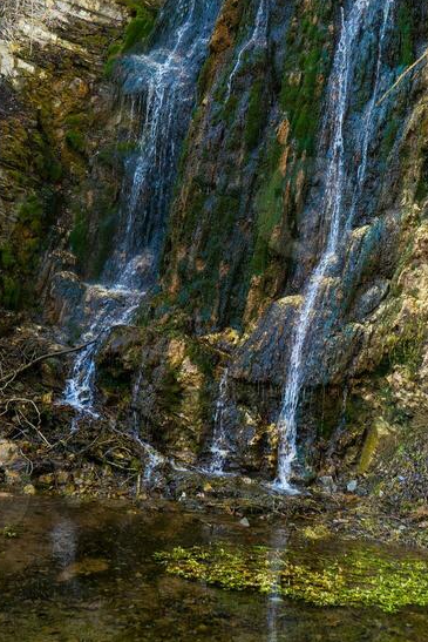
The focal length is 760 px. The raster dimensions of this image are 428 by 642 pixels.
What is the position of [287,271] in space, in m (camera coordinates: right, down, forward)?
(0.70, -0.47, 7.26)

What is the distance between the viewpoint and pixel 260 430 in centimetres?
665

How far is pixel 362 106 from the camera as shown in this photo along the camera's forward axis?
23.5 ft

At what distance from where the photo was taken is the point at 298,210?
732 centimetres

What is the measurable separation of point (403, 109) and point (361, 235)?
4.00 feet

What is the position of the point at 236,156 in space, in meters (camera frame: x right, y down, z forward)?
(0.23, -1.72, 7.86)

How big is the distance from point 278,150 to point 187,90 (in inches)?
76.0

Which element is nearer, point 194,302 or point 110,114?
point 194,302

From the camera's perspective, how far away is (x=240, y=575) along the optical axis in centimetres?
463

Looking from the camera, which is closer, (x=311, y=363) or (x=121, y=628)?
(x=121, y=628)

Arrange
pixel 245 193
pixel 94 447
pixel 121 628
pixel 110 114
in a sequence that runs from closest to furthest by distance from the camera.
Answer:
pixel 121 628
pixel 94 447
pixel 245 193
pixel 110 114

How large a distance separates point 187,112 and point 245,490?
4.63m

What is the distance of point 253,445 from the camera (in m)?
6.59

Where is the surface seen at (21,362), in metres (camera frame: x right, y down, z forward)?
(-1.85, 0.39, 7.42)

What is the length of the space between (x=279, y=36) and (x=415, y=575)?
560cm

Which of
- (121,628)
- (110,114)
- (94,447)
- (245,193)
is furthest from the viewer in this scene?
(110,114)

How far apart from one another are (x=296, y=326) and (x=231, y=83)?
115 inches

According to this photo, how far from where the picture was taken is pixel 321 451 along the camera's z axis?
251 inches

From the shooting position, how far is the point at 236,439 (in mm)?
6689

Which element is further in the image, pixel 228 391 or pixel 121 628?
pixel 228 391

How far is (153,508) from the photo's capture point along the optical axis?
5790 millimetres

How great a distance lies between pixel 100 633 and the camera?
382cm

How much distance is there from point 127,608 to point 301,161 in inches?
184
